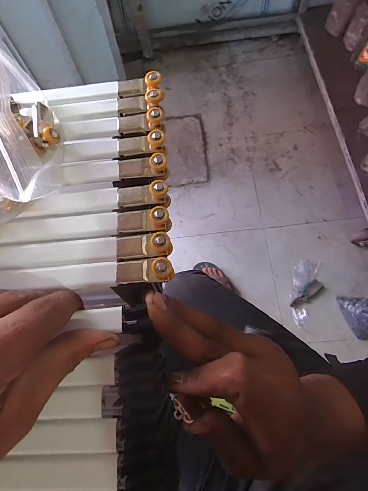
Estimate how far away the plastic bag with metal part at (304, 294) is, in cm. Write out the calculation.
Endpoints: (306, 259), (302, 327)
Real size: about 28.8 cm
Size in pixels = sqrt((306 - 302)^2 + (327 - 259)^2) = 68 px
Focal length: about 280 px
Depth = focal length * real size / size in pixels = 280 * 28.8 / 68 = 118.6 cm
